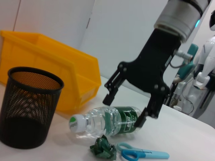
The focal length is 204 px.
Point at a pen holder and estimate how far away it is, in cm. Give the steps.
Pixel: (28, 107)
Edges: (22, 149), (37, 68)
Size in pixels = √((37 − 22)² + (149 − 68)²) = 82 px
Actual size ≈ 13.0 cm
Distance = focal length × actual size / size in pixels = 204 × 13.0 / 82 = 32.3 cm
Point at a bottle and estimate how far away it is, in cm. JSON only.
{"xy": [107, 120], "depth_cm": 39.5}
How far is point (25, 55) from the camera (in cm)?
44.0
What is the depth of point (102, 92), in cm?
67.3
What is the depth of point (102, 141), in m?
0.348
